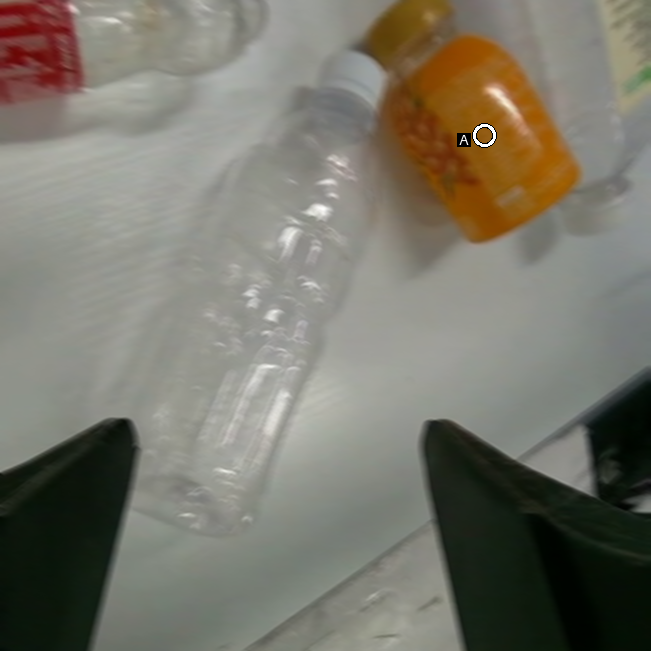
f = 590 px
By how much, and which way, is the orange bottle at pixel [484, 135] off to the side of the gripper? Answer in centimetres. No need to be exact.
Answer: 9 cm right.
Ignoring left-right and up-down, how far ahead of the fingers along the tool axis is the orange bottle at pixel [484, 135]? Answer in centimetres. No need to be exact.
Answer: 17 cm.
